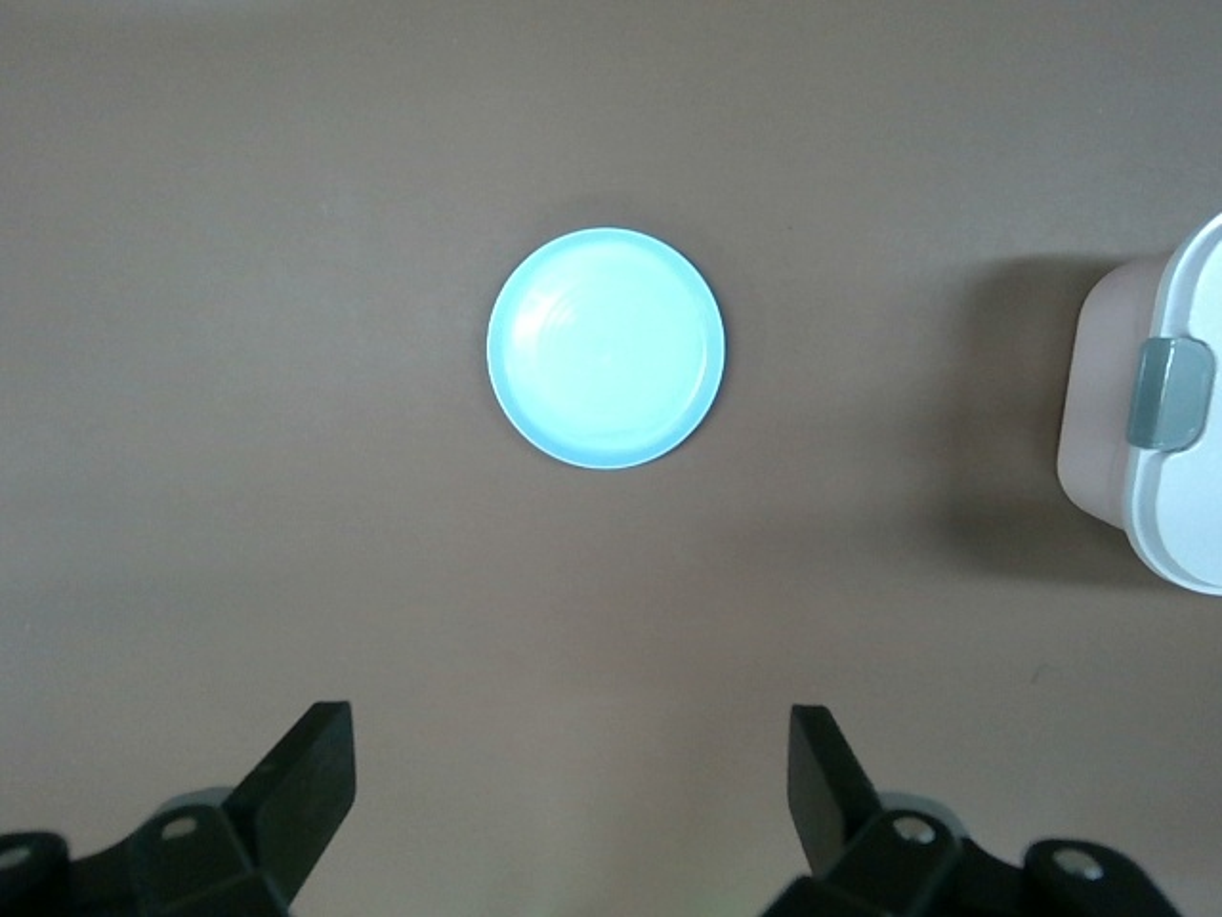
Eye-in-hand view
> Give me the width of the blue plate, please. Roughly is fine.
about 19 centimetres
